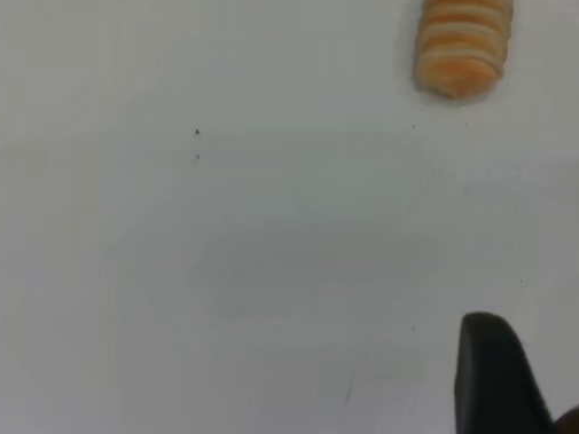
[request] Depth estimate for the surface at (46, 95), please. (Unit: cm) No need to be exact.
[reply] 53
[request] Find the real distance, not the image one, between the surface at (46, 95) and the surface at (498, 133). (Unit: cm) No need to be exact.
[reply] 33
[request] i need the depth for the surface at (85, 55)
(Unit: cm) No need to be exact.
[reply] 54
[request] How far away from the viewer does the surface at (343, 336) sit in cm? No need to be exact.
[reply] 44
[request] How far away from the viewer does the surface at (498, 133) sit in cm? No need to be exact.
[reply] 50
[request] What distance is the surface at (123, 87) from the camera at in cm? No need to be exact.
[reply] 53
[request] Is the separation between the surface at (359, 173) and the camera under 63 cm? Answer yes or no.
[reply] Yes.
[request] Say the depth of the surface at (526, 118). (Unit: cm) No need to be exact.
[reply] 50
